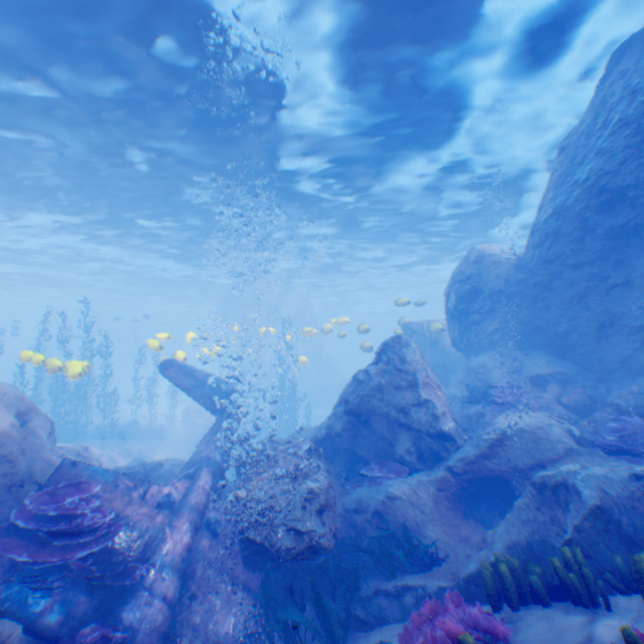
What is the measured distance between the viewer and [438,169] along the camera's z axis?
61.3 ft

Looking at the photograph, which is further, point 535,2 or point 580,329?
point 580,329

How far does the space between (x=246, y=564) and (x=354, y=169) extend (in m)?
15.5

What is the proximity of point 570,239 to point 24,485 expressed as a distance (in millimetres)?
14117

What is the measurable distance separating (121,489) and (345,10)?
11586 mm

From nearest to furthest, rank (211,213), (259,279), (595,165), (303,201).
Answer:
(595,165) → (303,201) → (211,213) → (259,279)

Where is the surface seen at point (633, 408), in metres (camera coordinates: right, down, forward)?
(6.99, 1.93, 10.21)

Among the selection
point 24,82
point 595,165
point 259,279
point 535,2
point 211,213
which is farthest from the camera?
point 259,279

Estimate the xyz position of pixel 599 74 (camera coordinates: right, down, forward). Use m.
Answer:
(7.97, -7.19, 12.73)

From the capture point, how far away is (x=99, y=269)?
37.2 m

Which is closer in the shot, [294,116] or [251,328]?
[294,116]

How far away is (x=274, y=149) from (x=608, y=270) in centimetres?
1189

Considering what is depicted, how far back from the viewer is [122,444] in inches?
897

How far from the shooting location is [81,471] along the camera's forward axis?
773cm

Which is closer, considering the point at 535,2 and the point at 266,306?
the point at 535,2

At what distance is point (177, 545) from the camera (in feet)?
24.6

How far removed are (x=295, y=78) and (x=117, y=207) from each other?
14.4 meters

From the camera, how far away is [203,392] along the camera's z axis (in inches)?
494

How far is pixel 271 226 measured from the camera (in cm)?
2592

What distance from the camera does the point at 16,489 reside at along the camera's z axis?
7.83 metres

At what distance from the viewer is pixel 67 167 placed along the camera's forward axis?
1765 centimetres

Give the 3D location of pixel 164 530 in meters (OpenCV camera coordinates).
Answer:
(-2.84, 3.71, 7.62)

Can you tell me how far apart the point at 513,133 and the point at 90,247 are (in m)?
27.9
